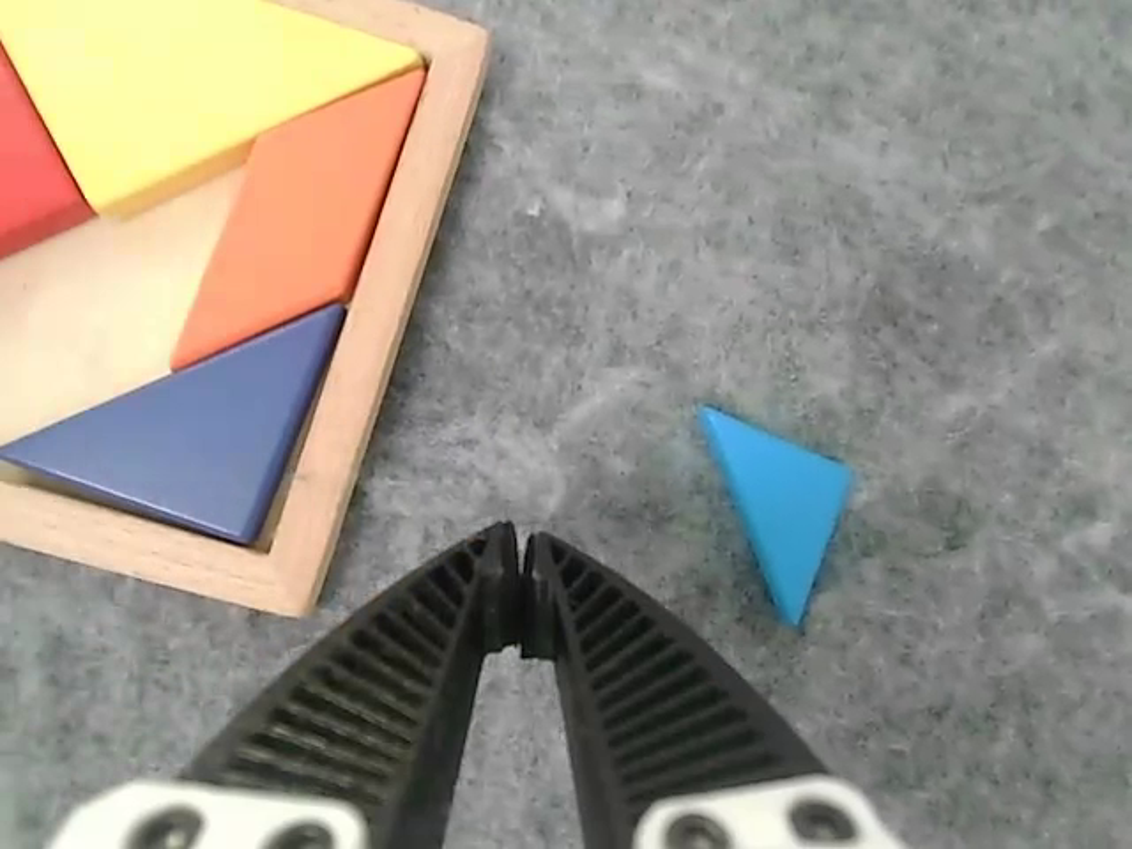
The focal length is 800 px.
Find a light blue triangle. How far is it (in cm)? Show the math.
Location: (780, 504)
Edge pixels: (739, 520), (852, 473)
Span in pixels = √((852 − 739)² + (520 − 473)²) = 122 px
Physical span ≈ 2.6 cm
Distance from the camera = focal length × physical span ÷ span in pixels = 800 × 2.6 ÷ 122 = 17.0 cm
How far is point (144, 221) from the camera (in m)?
0.156
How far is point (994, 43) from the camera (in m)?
0.186
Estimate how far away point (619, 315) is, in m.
0.169
